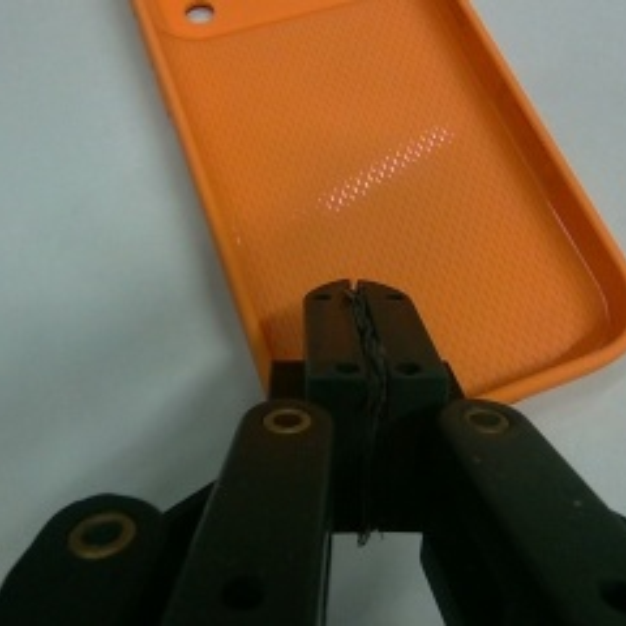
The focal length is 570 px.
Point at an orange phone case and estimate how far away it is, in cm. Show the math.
Position in the image: (382, 176)
Opposite edges: (216, 238), (541, 125)
Size in pixels = √((541 - 216)² + (238 - 125)²) = 344 px
Real size ≈ 7.1 cm
Depth = focal length · real size / size in pixels = 570 · 7.1 / 344 = 11.8 cm
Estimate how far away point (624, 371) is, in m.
0.113
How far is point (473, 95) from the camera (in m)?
0.128
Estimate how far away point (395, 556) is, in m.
0.101
